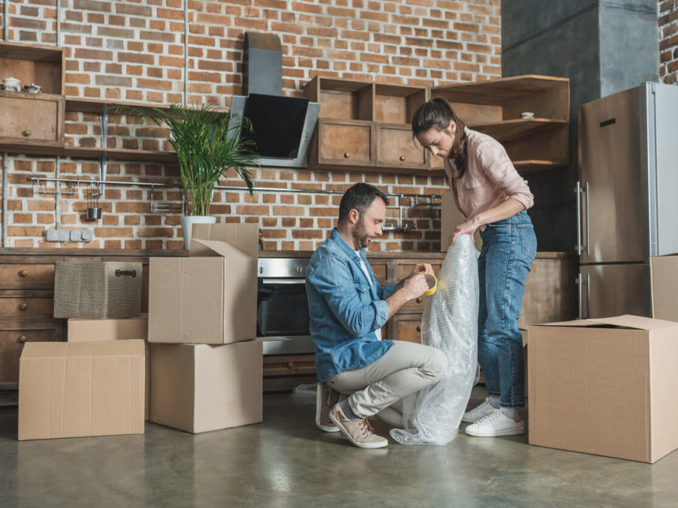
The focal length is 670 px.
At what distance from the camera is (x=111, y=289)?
3130 millimetres

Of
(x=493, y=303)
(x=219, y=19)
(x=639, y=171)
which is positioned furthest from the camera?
(x=219, y=19)

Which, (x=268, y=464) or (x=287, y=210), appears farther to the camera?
(x=287, y=210)

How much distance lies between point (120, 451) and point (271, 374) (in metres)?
1.33

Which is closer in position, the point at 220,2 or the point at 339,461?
the point at 339,461

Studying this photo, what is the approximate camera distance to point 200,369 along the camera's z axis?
273 centimetres

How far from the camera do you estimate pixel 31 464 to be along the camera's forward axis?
2.29 meters

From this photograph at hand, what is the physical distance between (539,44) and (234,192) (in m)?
2.29

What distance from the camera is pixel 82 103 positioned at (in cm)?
388

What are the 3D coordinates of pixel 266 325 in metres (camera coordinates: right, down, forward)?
(-0.40, 0.40, 3.71)

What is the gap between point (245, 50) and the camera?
4338 mm

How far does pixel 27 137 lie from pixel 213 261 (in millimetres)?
1626

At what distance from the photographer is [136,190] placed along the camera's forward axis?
13.5 ft

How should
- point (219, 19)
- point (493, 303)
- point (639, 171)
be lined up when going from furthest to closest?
point (219, 19) > point (639, 171) > point (493, 303)

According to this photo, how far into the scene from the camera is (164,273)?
2.83 m

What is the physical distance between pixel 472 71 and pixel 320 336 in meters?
3.06

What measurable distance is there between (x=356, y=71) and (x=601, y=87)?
1.60 m

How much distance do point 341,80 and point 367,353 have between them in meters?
2.34

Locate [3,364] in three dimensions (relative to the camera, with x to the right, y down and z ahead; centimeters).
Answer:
(-168, 55, 331)

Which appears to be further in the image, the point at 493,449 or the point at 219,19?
the point at 219,19

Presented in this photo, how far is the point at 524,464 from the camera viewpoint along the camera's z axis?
2.29 meters

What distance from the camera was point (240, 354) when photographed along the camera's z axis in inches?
114

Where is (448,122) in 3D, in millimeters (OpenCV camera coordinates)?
(441, -530, 2694)
